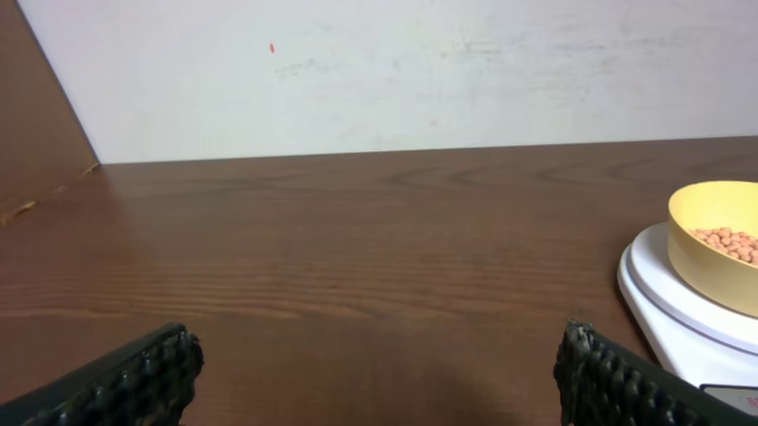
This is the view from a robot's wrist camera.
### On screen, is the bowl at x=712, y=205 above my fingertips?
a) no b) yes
b) yes

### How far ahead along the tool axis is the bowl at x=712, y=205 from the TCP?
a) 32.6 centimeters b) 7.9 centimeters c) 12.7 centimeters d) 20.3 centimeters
d) 20.3 centimeters

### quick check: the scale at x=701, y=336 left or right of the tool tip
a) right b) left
a) right

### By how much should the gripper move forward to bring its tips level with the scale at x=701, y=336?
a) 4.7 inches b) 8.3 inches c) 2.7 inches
a) 4.7 inches

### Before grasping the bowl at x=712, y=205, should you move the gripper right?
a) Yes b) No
a) Yes

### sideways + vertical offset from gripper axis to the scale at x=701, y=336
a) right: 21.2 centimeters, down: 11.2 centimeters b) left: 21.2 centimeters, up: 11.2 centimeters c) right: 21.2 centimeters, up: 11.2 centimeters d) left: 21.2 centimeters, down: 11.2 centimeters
a) right: 21.2 centimeters, down: 11.2 centimeters

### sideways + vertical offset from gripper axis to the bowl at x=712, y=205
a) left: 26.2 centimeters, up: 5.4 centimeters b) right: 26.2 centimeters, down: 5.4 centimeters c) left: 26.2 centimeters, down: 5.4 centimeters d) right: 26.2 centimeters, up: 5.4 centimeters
b) right: 26.2 centimeters, down: 5.4 centimeters

